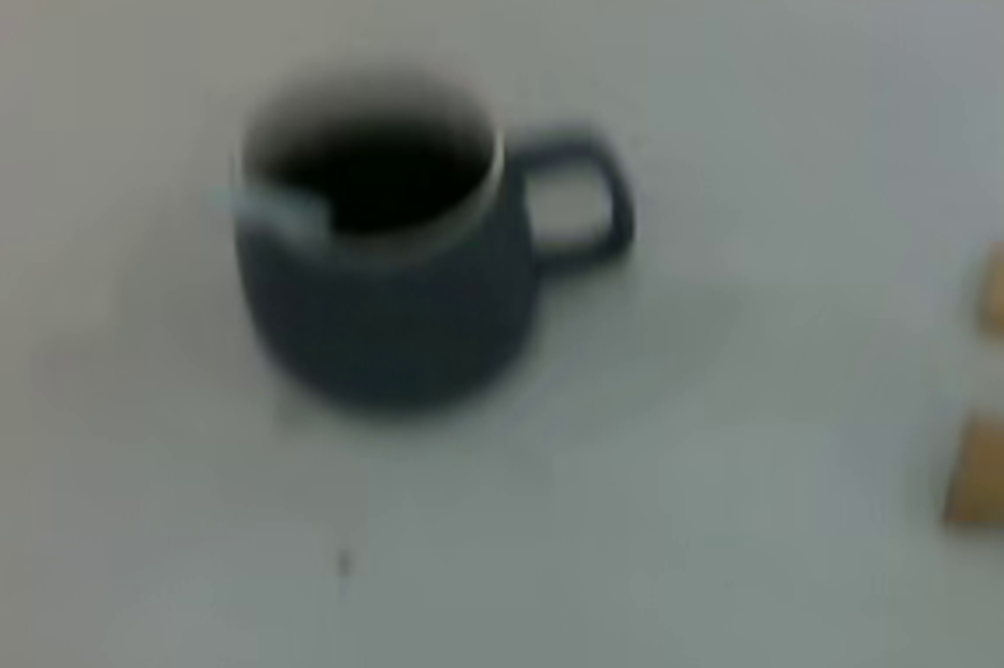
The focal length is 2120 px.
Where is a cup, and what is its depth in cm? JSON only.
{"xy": [393, 285], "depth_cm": 62.2}
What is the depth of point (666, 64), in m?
0.768
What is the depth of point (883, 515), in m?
0.675
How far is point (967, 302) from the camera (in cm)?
71.9
